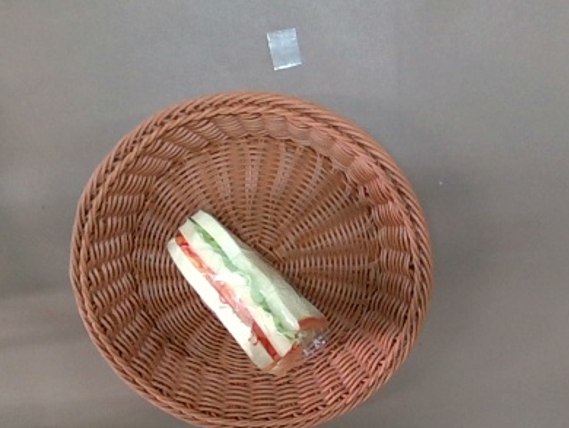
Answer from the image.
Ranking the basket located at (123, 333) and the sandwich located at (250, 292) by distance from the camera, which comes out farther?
The basket
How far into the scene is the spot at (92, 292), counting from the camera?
18.8 inches
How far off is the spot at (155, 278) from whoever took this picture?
20.1 inches
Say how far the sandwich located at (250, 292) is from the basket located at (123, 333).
5.6 inches
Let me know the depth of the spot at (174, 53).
19.2 inches
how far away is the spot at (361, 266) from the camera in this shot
19.7 inches
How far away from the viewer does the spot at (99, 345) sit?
18.9 inches
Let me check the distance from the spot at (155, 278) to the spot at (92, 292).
2.2 inches
